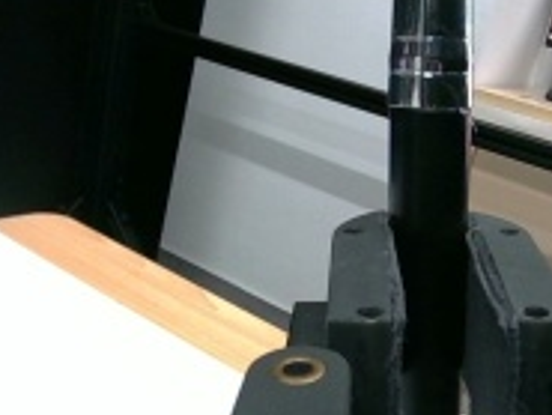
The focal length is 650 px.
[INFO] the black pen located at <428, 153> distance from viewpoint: 9.4 cm
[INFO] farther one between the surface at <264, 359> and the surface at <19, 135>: the surface at <19, 135>
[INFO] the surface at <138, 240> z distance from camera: 159.6 cm
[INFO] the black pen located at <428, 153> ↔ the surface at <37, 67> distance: 136.0 cm
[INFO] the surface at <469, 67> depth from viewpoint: 9.4 cm
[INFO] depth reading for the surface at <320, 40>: 144.1 cm
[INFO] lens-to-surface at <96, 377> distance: 36.0 cm
